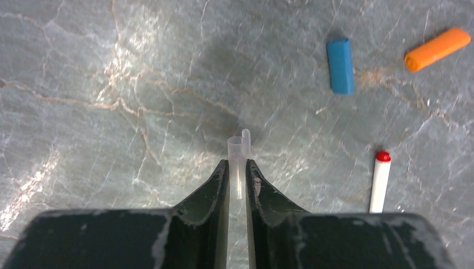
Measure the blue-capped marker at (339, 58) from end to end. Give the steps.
Actual size: about 3.1 cm
Edges: (337, 39), (344, 94)
Size in pixels = sqrt((344 - 337)^2 + (94 - 39)^2) = 55 px
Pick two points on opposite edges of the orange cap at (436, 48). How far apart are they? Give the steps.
Actual size: about 1.2 cm
Edges: (432, 39), (441, 58)
Size in pixels = sqrt((441 - 432)^2 + (58 - 39)^2) = 21 px
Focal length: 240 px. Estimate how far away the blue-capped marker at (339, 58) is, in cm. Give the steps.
Depth = focal length * actual size / size in pixels = 240 * 3.1 / 55 = 13.5 cm
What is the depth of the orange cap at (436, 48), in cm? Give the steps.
Depth = focal length * actual size / size in pixels = 240 * 1.2 / 21 = 13.7 cm
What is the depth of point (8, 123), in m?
0.130
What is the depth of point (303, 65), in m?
0.140
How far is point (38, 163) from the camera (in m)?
0.143
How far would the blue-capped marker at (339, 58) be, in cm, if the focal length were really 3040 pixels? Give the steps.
Depth = focal length * actual size / size in pixels = 3040 * 3.1 / 55 = 171.3 cm
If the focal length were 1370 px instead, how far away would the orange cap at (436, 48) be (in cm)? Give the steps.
Depth = focal length * actual size / size in pixels = 1370 * 1.2 / 21 = 78.3 cm
